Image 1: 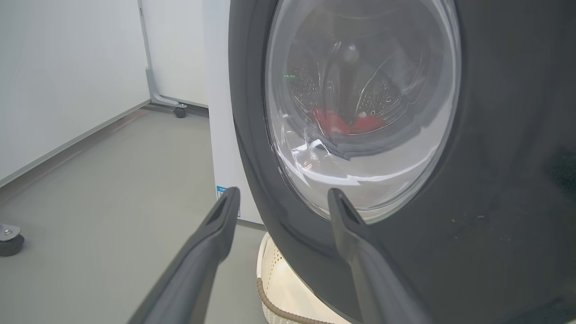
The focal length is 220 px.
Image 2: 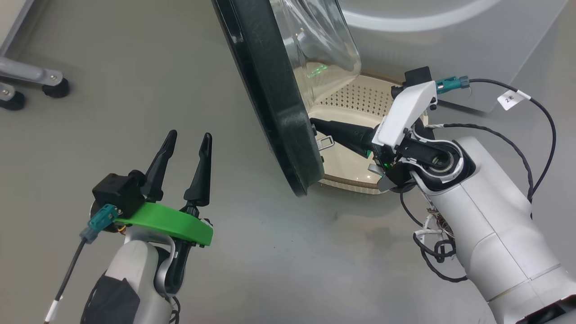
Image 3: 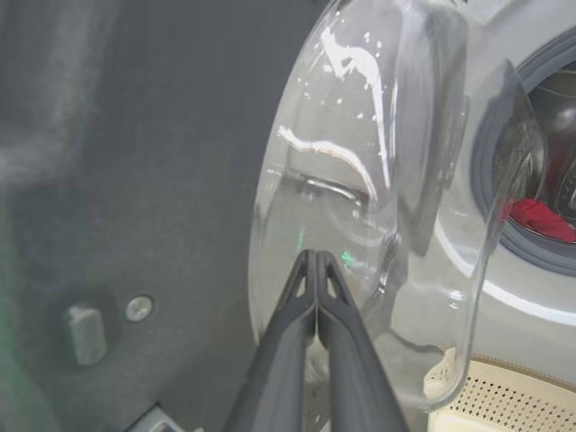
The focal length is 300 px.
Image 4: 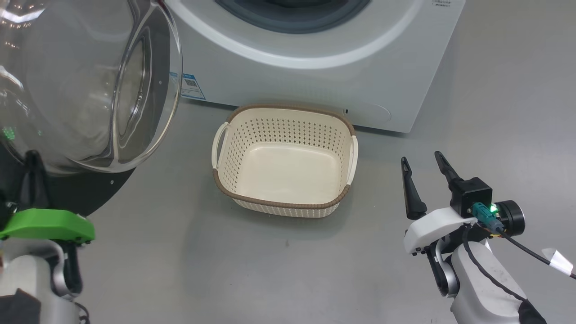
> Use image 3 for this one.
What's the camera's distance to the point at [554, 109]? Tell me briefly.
Roughly 50.8 cm.
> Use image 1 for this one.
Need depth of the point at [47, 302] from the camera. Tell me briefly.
The point at [47, 302] sits about 39.1 cm away.
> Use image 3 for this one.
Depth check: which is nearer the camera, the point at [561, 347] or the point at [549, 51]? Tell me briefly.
It looks like the point at [549, 51] is nearer.
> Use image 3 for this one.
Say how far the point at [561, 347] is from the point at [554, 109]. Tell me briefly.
Looks like 43.9 cm.
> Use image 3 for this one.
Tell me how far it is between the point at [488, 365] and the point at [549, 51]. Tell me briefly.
approx 44.1 cm
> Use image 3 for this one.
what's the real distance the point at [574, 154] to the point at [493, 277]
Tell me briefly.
35.2 cm or so.
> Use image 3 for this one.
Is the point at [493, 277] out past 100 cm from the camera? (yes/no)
No
